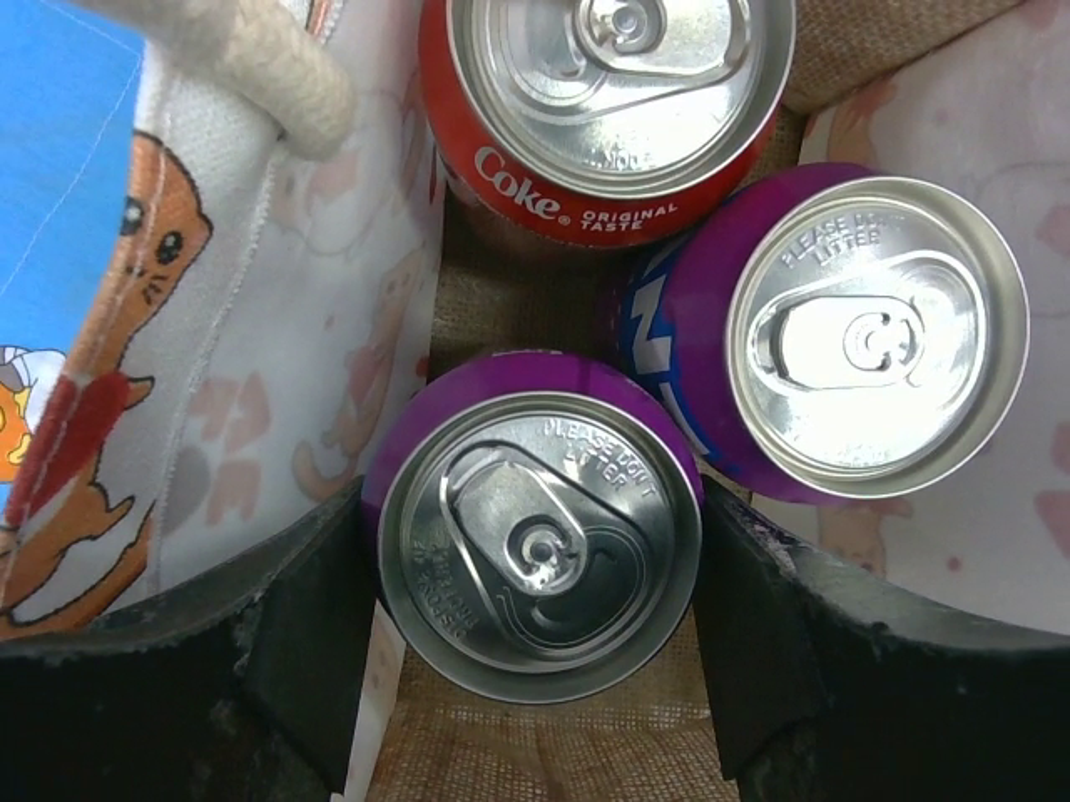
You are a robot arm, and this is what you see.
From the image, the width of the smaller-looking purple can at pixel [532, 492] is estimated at 5.6 cm.
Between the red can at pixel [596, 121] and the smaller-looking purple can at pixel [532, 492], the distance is 6.0 cm.
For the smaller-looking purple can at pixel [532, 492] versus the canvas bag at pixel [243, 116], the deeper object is the smaller-looking purple can.
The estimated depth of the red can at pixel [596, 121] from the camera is 10.1 cm.
